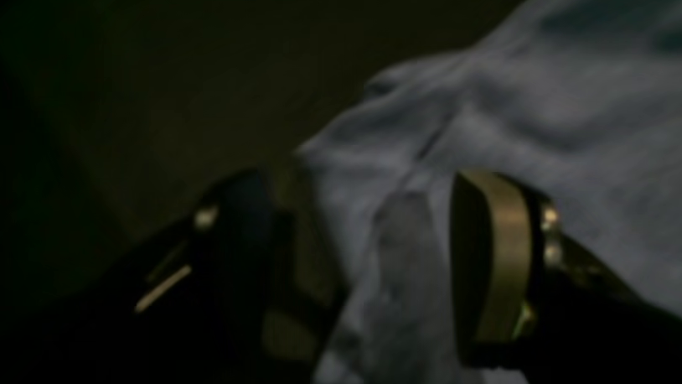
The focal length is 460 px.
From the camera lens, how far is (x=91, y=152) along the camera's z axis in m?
0.20

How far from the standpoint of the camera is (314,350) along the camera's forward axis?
162mm

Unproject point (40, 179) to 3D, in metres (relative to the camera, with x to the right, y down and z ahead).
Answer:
(-0.125, -0.004, 0.200)

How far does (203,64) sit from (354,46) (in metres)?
0.07

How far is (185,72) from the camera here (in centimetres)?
21.1

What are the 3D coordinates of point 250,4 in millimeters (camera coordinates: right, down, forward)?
(-41, -85, 220)

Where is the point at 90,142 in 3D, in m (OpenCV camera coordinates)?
(-0.106, -0.020, 0.204)

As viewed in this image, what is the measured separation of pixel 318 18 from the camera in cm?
21.3

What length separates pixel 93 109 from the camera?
210mm

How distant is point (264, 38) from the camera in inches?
8.37

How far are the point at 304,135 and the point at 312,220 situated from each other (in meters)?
0.04

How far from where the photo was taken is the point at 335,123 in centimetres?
18.5

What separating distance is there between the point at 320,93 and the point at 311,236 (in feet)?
0.21

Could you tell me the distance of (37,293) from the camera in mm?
182

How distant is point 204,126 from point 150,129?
0.02 metres

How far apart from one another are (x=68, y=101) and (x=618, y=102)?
23.2 cm

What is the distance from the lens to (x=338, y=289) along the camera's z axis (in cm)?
16.8

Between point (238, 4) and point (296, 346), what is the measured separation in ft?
0.51
